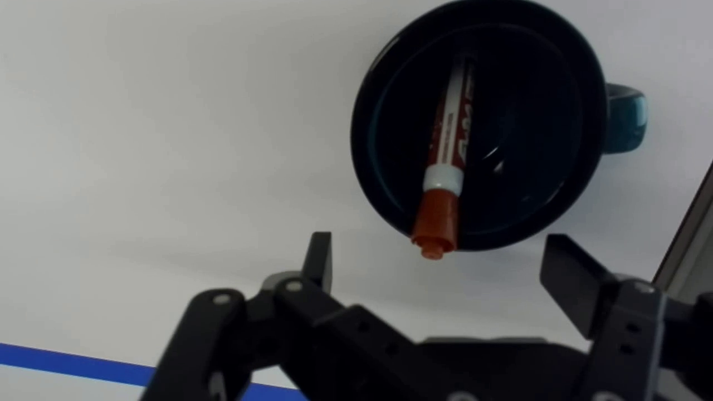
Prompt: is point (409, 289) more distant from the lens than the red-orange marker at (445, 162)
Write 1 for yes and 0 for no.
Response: 1

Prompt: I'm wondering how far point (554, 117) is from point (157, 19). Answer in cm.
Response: 22.3 cm

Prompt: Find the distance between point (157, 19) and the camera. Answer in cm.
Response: 23.8 cm

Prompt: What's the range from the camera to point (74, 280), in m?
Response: 0.313 m

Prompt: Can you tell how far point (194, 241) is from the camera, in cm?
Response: 29.5 cm

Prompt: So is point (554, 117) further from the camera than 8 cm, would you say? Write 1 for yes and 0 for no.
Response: 1

